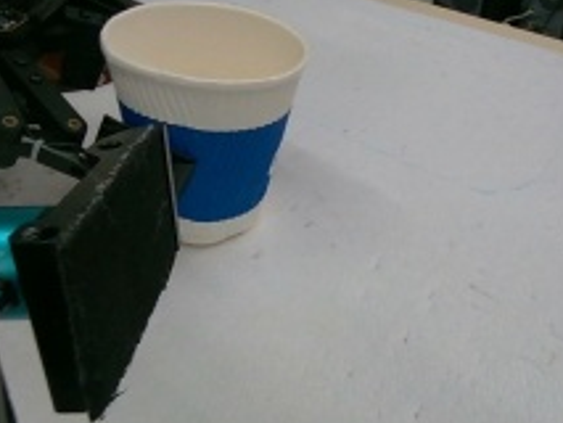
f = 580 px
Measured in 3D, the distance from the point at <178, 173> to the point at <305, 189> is 0.09 meters.
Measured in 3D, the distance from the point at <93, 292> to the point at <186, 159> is 0.16 meters.
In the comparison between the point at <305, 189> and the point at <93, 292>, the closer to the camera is the point at <93, 292>.
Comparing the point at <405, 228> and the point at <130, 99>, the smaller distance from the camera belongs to the point at <130, 99>.
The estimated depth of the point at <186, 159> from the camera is 0.24 meters.
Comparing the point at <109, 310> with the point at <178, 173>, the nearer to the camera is the point at <109, 310>.
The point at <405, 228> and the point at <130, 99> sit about 0.14 meters from each other.
